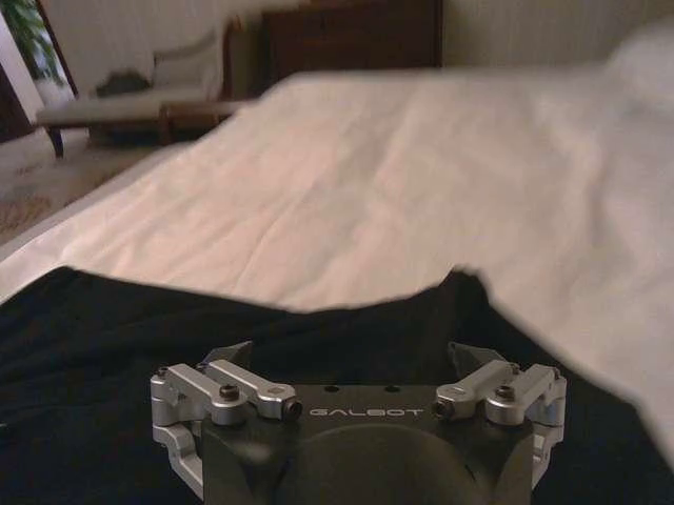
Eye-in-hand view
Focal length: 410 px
Tell me which of the spot at pixel (53, 163) and the spot at pixel (232, 126) is more distant from the lens. The spot at pixel (53, 163).
What's the z-distance of the spot at pixel (530, 145) from the camera? Measure in cm. Roughly is fine. 66 centimeters.
Calculate the distance from the spot at pixel (246, 79) to the spot at pixel (568, 285). Measure in cm. Roughly is fine. 273 centimeters.
If I'm looking through this camera, how far away is the spot at pixel (249, 223)? Measure in cm. Roughly is fine. 51 centimeters.
So how far away from us is the spot at pixel (246, 79) in this picture? Measure in cm. Roughly is fine. 271 centimeters.
Depth to the spot at pixel (568, 285), please. Measure in cm. Roughly is fine. 38 centimeters.
Say the depth of the spot at pixel (371, 312). Measure in cm. Roughly is fine. 33 centimeters.
